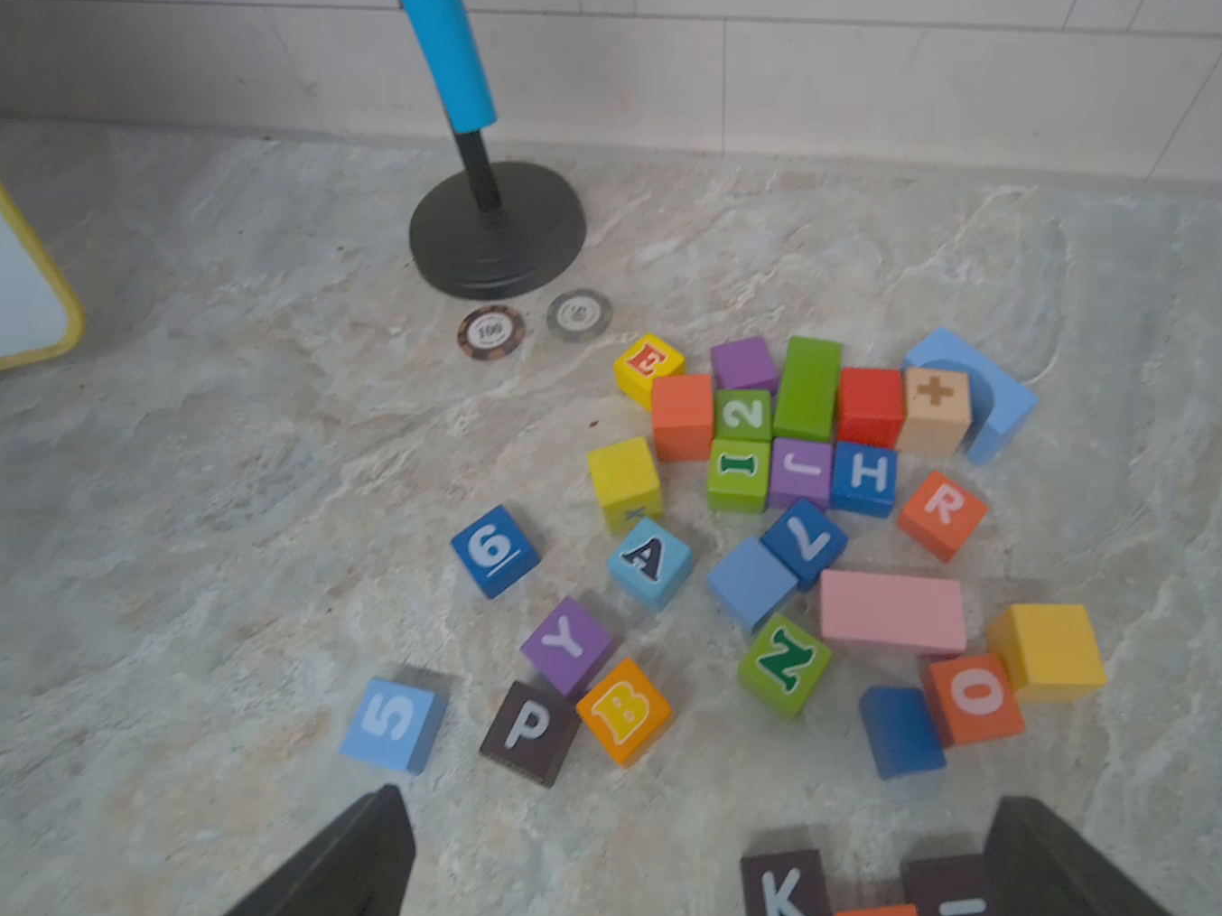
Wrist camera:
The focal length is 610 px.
To widen the gap between the dark block located at <785, 878> and the cube located at <496, 550> by moving only the cube located at <496, 550>, should it be shoved left or right in the image?
Answer: Left
To grab the cube located at <496, 550> from the side while staying clear of the plain pink block located at <881, 611>, approach from its right or left side, camera's view?
Answer: Left
If you convert top-origin pixel y to y-up coordinates using y' = height - y, which has the smaller y', the dark block located at <785, 878> or the cube located at <496, 550>?
Answer: The dark block
